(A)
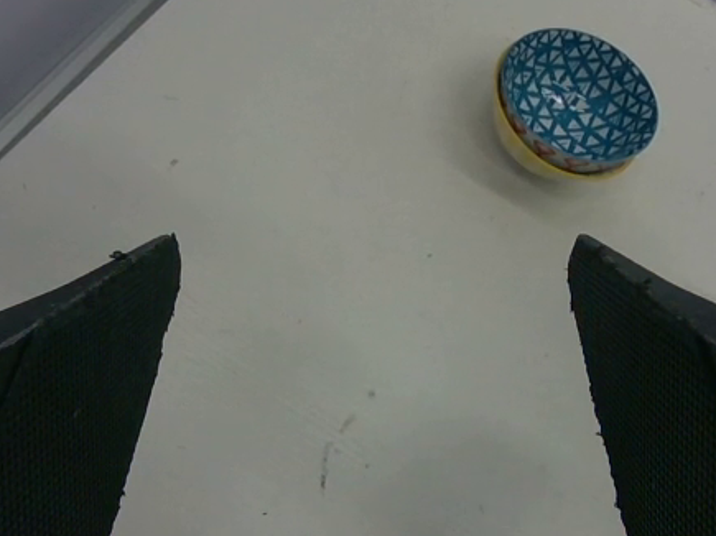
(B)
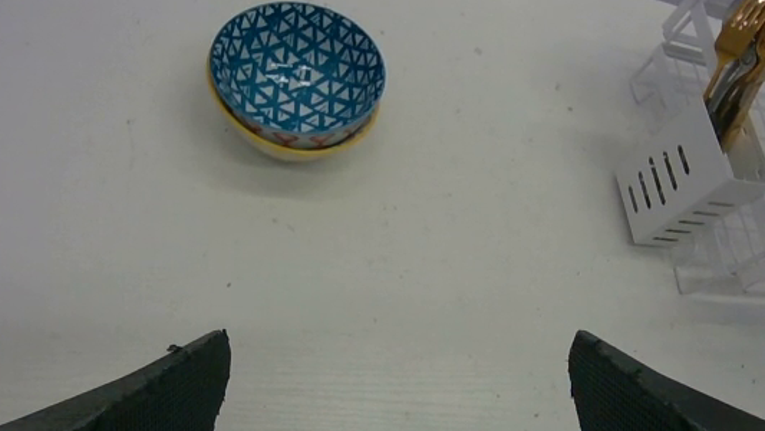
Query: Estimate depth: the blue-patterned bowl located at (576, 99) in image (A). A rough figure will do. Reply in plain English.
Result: The picture puts the blue-patterned bowl located at (576, 99) in image (A) at a depth of 50 centimetres.
